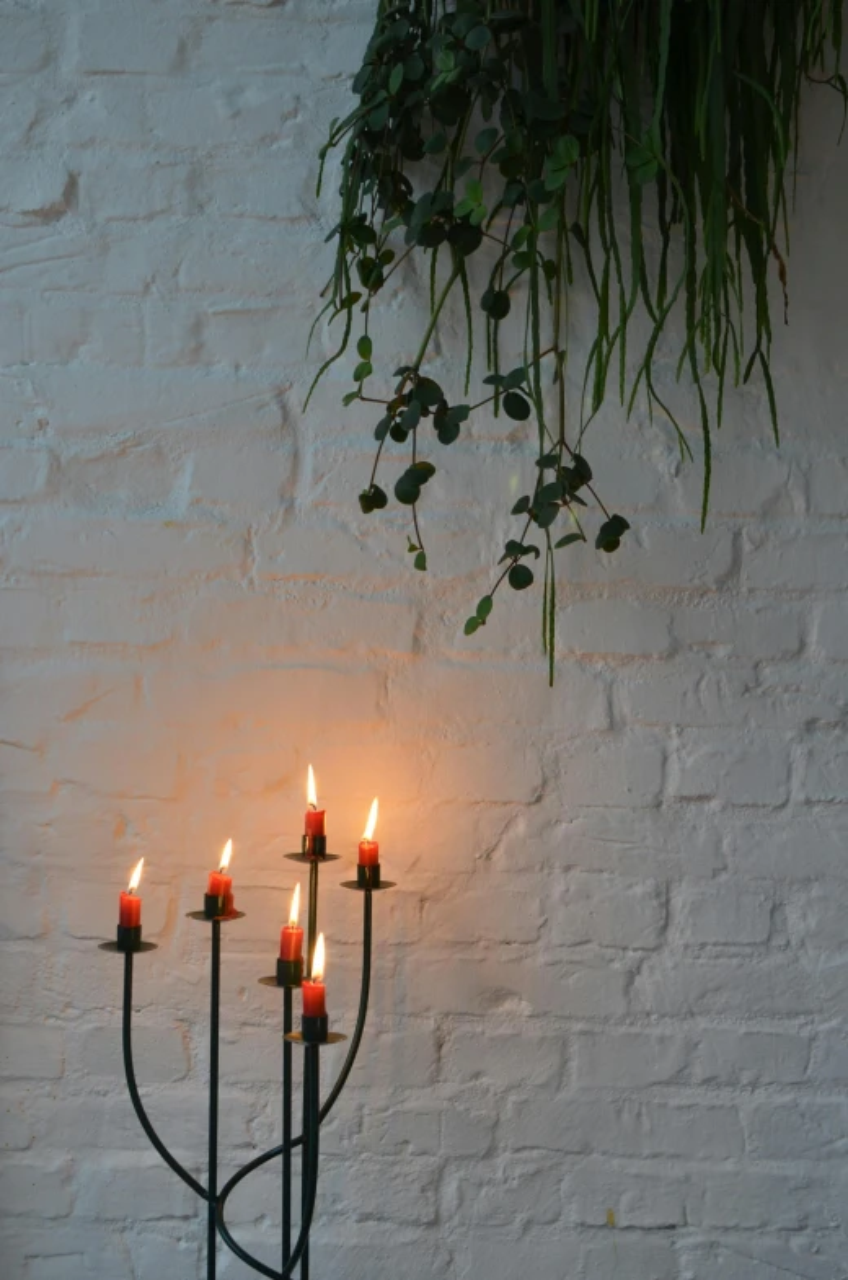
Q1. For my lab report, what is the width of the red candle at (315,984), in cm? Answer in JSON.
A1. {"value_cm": 2}

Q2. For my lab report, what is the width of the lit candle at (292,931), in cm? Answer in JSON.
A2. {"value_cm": 2}

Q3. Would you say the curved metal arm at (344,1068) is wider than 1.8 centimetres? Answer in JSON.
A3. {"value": false}

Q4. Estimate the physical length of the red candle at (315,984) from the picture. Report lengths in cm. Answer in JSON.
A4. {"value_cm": 8}

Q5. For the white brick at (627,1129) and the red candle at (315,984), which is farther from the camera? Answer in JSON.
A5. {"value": "white brick"}

